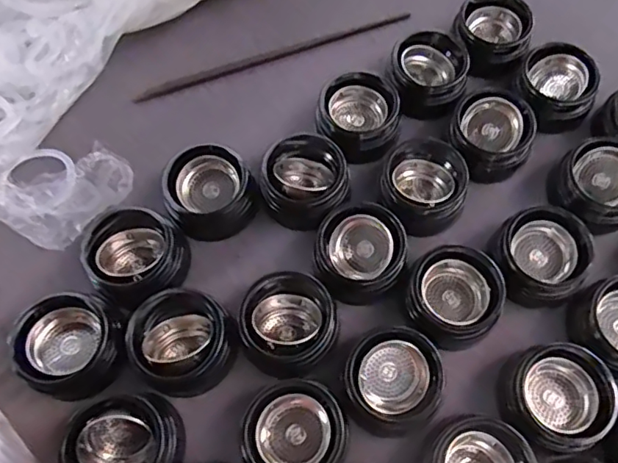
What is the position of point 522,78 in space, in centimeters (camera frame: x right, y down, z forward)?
(16.6, -12.0, 41.3)

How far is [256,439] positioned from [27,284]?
0.193 metres

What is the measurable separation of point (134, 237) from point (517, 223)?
0.870 feet

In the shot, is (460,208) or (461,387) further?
(460,208)

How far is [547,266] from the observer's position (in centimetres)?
37.2

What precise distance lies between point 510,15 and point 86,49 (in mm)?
331

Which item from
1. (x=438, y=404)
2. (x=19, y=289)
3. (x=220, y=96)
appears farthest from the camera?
(x=220, y=96)

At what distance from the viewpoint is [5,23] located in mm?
453

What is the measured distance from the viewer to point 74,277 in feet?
1.248

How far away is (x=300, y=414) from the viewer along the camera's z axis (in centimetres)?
33.9

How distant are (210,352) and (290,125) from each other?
0.199 meters

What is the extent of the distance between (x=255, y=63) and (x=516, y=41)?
21.3 centimetres

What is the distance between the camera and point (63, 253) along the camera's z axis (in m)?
0.392

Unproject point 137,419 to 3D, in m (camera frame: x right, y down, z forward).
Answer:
(-0.100, 0.110, 0.325)

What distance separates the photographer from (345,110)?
41.9 centimetres

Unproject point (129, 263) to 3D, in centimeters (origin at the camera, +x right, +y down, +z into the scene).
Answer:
(-12.8, 2.3, 39.6)

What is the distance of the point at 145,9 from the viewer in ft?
1.367

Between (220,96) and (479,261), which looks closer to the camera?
(479,261)

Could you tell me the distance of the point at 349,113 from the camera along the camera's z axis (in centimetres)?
42.1

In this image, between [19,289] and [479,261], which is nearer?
[479,261]

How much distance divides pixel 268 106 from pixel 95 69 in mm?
130

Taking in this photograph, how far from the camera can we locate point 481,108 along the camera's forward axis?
1.307 ft

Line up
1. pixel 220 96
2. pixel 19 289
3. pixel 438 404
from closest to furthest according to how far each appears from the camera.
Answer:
pixel 438 404 < pixel 19 289 < pixel 220 96
